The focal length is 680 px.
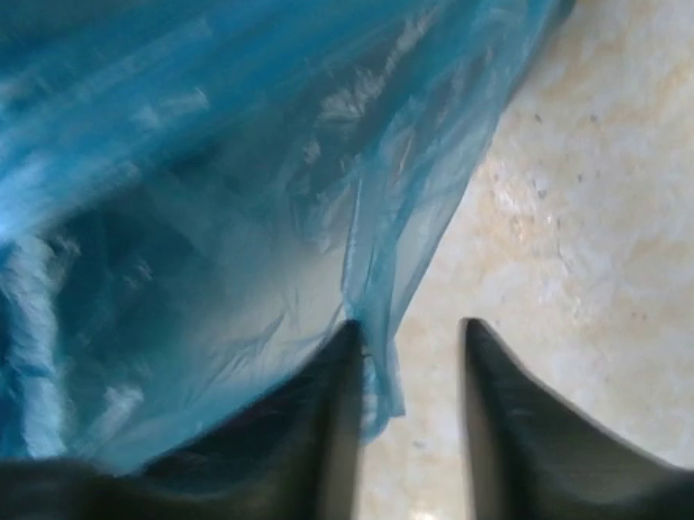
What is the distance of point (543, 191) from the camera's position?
350 millimetres

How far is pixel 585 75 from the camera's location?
31.0cm

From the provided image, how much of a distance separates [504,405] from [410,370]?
1.269ft

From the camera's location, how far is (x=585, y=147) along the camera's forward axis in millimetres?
325

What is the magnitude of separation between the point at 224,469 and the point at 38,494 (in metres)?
0.041

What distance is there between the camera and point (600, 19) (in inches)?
11.58

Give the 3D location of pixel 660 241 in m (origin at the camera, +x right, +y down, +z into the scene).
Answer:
(0.156, -0.009, 0.321)

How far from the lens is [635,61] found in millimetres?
292

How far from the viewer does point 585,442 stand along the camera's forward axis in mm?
81

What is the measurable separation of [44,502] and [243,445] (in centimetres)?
4.9

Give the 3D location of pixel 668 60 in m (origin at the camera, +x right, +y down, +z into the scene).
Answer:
(0.143, -0.089, 0.283)

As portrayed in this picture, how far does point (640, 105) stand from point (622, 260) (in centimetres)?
8.3

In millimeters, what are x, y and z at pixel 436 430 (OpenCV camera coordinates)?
(65, 122, 484)

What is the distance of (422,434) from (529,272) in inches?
6.91

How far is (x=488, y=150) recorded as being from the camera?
361mm

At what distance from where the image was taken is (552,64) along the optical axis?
1.042 ft

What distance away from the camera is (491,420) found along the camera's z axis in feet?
0.300

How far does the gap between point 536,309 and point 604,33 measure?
161 millimetres
